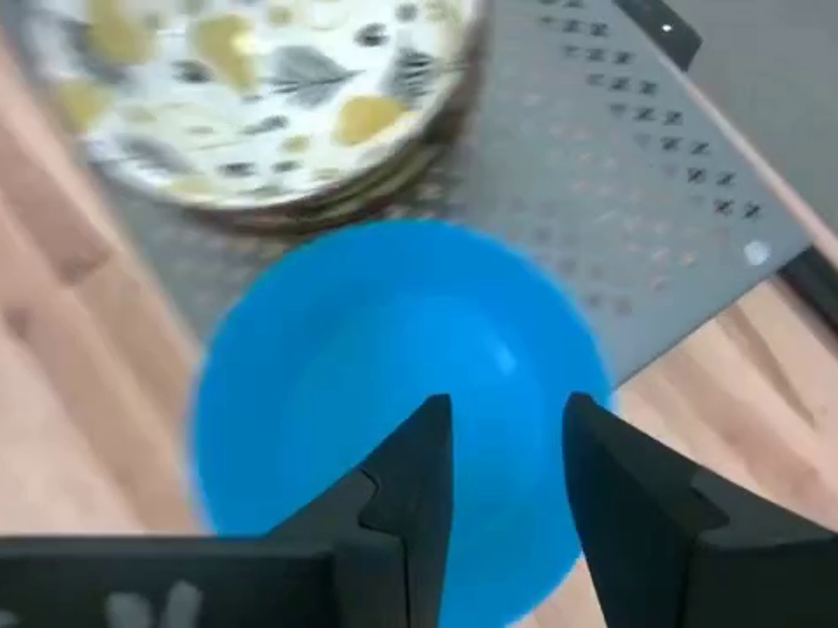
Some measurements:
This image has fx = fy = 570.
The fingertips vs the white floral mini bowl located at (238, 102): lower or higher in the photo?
The fingertips are lower in the photo.
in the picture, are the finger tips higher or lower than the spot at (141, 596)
In the picture, the finger tips appear higher than the spot at (141, 596).
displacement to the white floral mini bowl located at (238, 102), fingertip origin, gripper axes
Move the gripper 8.3 cm left, 5.7 cm up and 10.6 cm forward.
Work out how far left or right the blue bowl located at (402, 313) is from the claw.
2.8 cm left, roughly.
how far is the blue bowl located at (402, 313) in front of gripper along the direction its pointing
8.1 cm more.
